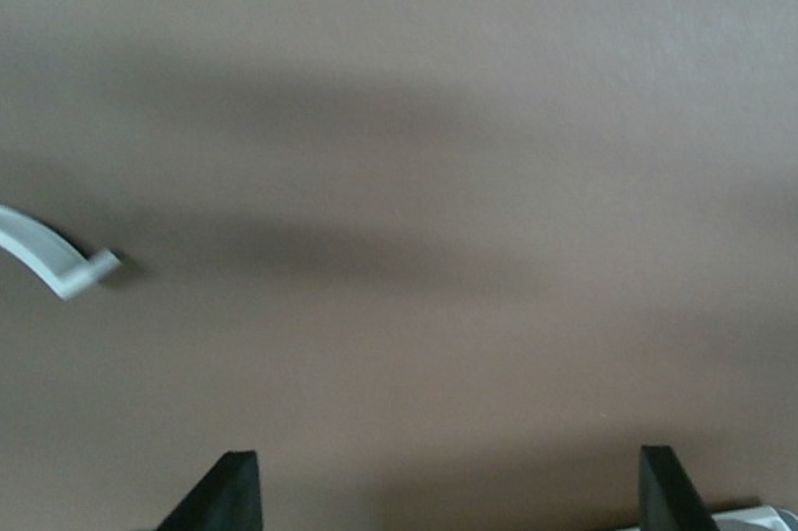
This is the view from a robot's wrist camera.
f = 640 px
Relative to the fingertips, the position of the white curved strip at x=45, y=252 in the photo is higher.
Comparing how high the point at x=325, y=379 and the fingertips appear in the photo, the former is higher.
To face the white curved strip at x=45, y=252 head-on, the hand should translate 233 millimeters to the left and 28 millimeters up.
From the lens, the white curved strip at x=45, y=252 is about 345 millimeters away.
